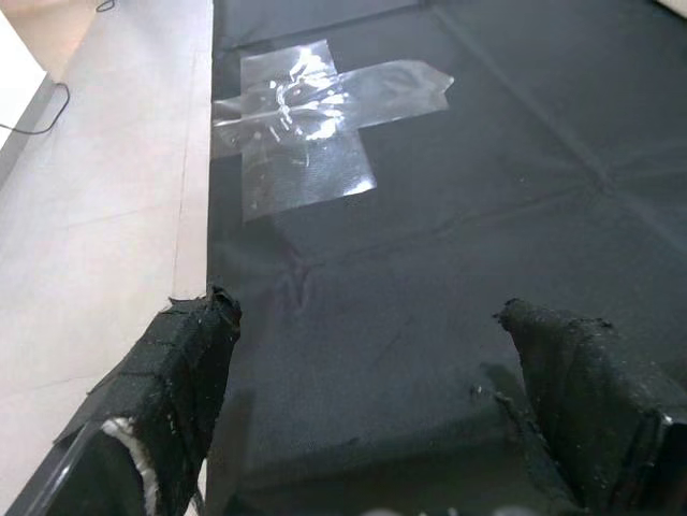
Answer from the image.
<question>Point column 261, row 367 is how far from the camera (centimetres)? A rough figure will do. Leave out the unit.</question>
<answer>19</answer>
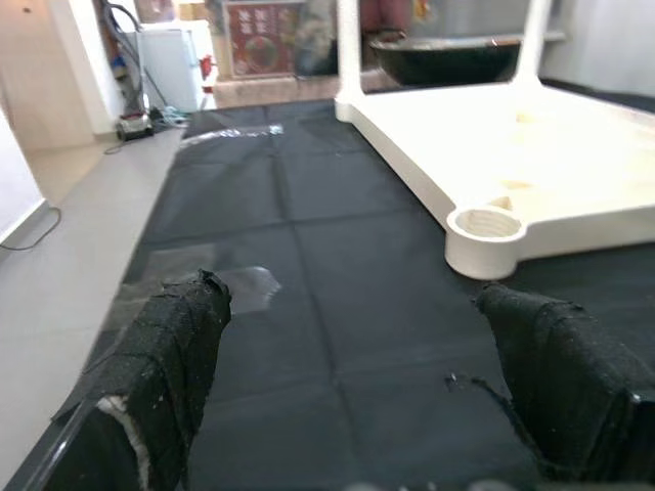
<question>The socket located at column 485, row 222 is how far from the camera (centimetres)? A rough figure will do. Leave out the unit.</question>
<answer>32</answer>
